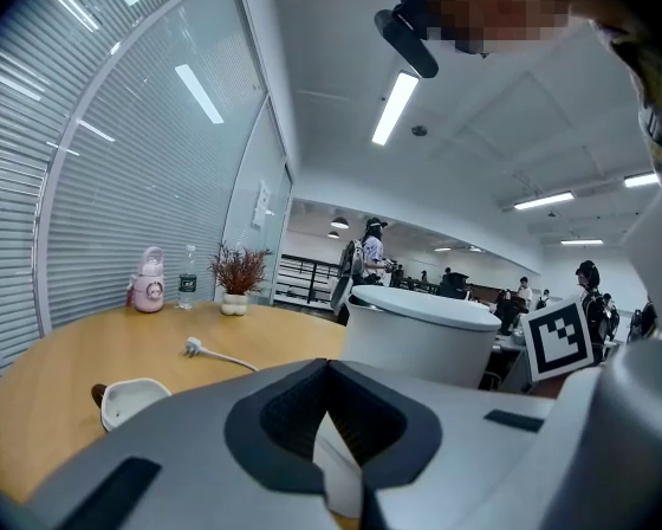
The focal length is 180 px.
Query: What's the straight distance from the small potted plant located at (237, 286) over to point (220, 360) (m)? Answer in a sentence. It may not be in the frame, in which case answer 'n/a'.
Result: The vector from the small potted plant located at (237, 286) to point (220, 360) has a length of 0.301m.
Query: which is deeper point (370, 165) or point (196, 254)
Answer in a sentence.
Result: In terms of distance to the camera, between point (370, 165) and point (196, 254) the larger belongs to point (370, 165).
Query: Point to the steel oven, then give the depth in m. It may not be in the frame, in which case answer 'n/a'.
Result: n/a
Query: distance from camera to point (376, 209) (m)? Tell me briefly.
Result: The image puts point (376, 209) at a depth of 3.486m.
